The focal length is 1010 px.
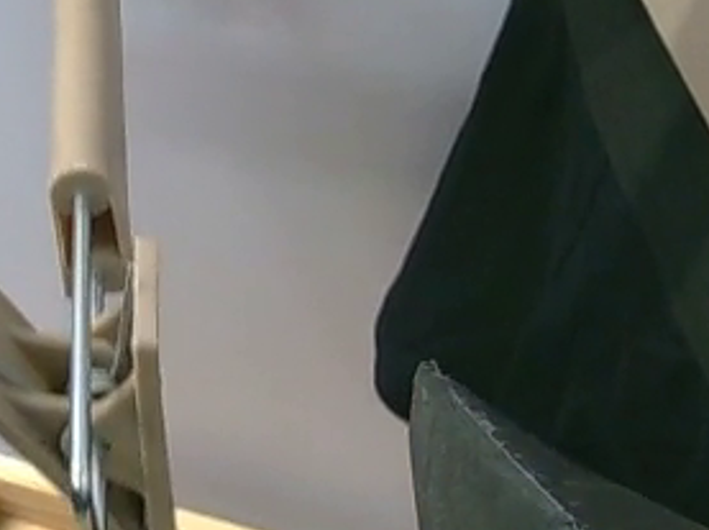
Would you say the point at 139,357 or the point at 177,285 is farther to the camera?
the point at 177,285

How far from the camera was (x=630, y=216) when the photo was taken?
0.837 feet

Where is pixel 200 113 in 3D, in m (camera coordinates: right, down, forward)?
(-0.068, -0.067, 0.441)

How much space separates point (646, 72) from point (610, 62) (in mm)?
19

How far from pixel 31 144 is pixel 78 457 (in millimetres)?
372

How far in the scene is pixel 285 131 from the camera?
0.438 meters

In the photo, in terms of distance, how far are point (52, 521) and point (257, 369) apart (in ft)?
0.628

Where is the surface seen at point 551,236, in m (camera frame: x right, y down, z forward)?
(0.057, -0.008, 0.310)

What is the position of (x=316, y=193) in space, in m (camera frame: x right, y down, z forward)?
(-0.018, -0.032, 0.456)

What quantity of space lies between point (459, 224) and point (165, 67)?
14.9 centimetres

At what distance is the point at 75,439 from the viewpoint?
0.136 meters

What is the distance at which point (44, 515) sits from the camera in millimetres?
621

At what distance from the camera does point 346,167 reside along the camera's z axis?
0.442 m

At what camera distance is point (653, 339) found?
24.1 cm

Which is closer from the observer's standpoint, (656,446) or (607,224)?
(656,446)

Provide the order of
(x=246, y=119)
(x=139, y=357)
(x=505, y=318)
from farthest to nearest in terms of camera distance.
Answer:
1. (x=246, y=119)
2. (x=505, y=318)
3. (x=139, y=357)

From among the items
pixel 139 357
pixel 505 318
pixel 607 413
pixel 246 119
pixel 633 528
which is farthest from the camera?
pixel 246 119

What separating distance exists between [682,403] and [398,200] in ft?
0.759

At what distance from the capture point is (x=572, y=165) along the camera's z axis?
0.982 feet

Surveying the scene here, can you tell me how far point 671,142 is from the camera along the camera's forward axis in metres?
0.236

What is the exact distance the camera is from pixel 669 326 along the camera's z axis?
235mm

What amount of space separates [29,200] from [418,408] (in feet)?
1.304

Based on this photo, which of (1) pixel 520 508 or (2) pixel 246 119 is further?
(2) pixel 246 119
